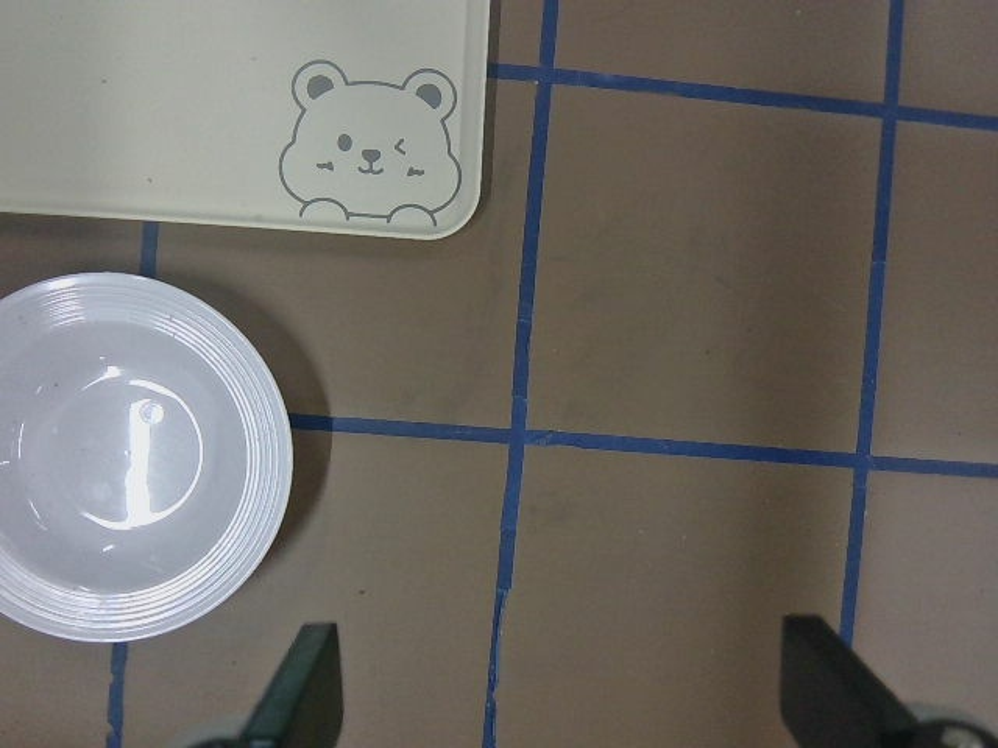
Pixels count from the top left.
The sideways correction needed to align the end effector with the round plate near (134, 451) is 0.249 meters to the left.
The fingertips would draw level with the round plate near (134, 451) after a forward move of 0.302 meters.
